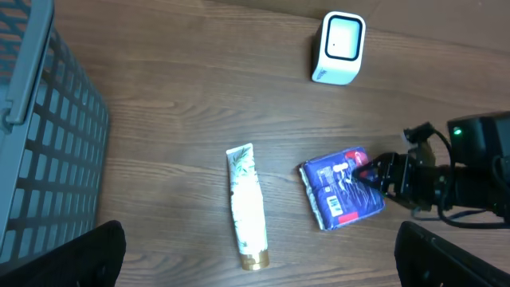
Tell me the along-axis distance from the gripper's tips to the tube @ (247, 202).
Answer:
28.6 centimeters
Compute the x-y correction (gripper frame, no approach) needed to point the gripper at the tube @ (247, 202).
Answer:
1.6 centimeters to the left, 21.3 centimeters down
